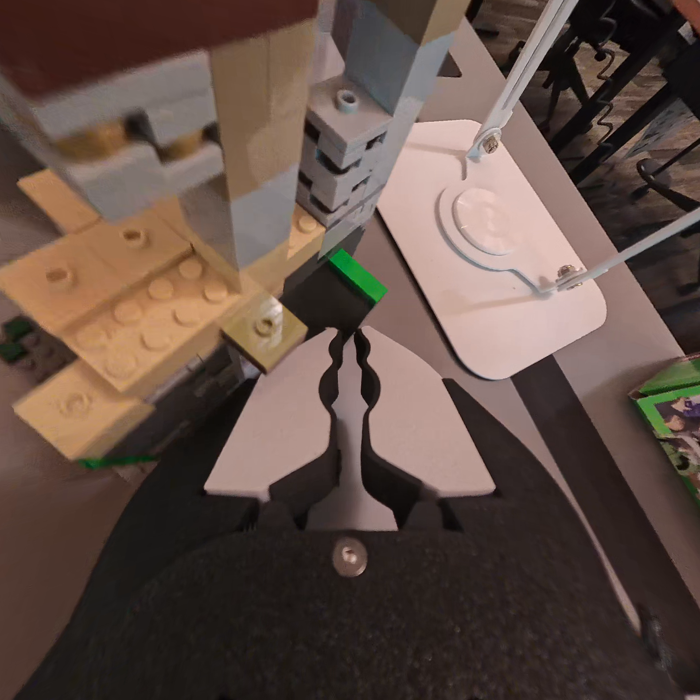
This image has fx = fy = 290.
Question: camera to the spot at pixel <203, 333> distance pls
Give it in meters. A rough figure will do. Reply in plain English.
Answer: From where the picture was taken, the spot at pixel <203, 333> is about 0.07 meters away.

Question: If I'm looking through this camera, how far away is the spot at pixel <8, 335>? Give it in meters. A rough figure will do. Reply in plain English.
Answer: Relative to the camera, the spot at pixel <8, 335> sits at a depth of 0.14 meters.

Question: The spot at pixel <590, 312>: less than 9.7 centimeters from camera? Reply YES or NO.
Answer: NO

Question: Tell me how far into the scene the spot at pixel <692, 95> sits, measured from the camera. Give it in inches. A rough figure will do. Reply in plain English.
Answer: From where the picture was taken, the spot at pixel <692, 95> is about 37 inches away.

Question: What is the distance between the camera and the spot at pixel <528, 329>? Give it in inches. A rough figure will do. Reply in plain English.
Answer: From where the picture was taken, the spot at pixel <528, 329> is about 9 inches away.

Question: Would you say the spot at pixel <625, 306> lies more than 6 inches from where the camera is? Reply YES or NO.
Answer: YES

